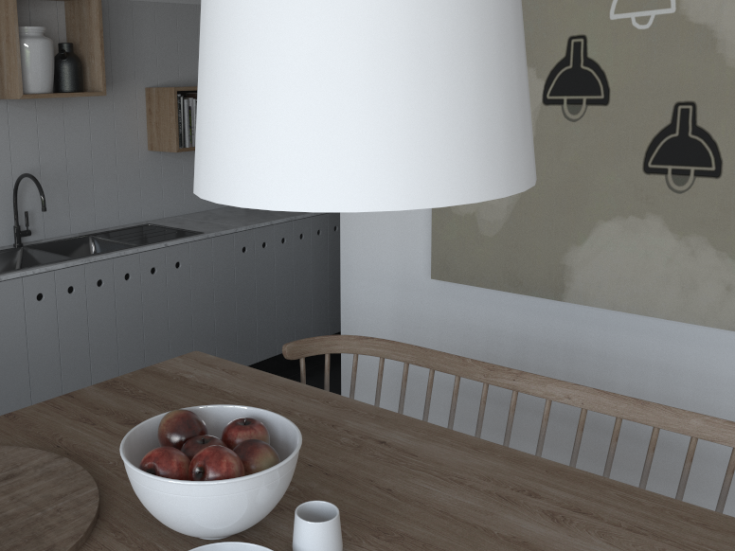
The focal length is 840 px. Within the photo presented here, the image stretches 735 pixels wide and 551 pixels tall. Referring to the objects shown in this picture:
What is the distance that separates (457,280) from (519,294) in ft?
0.72

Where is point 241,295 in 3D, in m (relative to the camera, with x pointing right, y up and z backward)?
(-0.67, -0.11, -4.43)

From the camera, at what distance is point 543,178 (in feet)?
8.98

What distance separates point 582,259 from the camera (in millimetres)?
2713

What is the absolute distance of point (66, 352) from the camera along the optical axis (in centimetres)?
360

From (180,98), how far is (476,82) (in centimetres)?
364

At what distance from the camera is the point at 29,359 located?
346cm

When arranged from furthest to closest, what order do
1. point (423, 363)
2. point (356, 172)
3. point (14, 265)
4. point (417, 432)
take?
1. point (14, 265)
2. point (423, 363)
3. point (417, 432)
4. point (356, 172)

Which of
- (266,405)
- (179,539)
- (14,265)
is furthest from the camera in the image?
(14,265)

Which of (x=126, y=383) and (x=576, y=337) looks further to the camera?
(x=576, y=337)

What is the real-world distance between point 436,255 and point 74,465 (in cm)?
167

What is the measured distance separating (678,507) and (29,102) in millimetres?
3382

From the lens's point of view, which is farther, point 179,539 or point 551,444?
point 551,444

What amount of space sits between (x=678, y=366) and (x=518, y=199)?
70 cm

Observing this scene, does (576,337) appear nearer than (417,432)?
No

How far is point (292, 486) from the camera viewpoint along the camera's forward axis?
1645mm

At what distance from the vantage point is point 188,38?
4.59m

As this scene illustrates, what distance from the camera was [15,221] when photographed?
151 inches

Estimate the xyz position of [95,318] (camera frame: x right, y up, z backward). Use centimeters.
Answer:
(-123, -20, -369)

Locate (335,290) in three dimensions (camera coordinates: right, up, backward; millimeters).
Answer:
(-193, -88, -5078)

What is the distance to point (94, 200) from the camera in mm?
4253

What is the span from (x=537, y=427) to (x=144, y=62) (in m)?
2.80

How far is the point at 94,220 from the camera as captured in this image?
4269 millimetres
